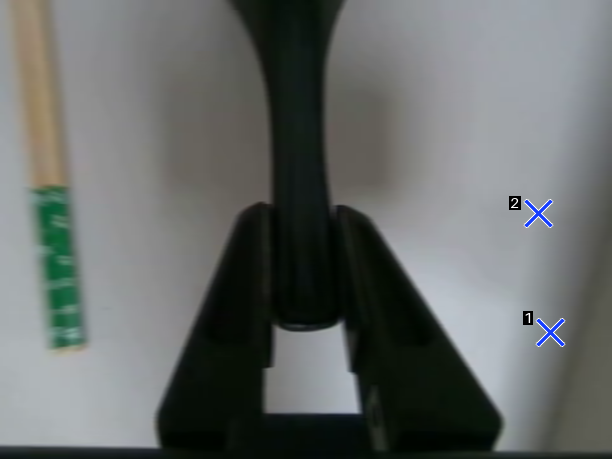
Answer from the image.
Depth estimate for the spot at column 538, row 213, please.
0.205 m
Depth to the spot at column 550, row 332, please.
0.212 m
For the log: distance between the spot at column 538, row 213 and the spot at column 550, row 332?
0.059 m
